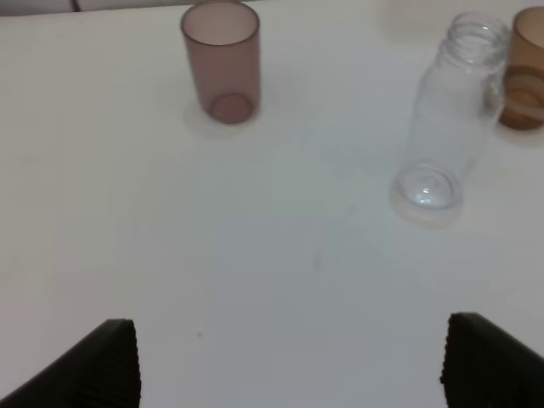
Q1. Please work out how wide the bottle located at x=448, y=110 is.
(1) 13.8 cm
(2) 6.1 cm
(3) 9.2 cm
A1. 2

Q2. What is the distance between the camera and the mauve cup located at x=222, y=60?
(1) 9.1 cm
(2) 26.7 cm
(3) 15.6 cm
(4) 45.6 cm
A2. 4

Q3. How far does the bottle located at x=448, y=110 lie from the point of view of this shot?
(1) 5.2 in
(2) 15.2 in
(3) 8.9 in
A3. 2

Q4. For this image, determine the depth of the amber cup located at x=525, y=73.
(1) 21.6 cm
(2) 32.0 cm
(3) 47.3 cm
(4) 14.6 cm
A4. 3

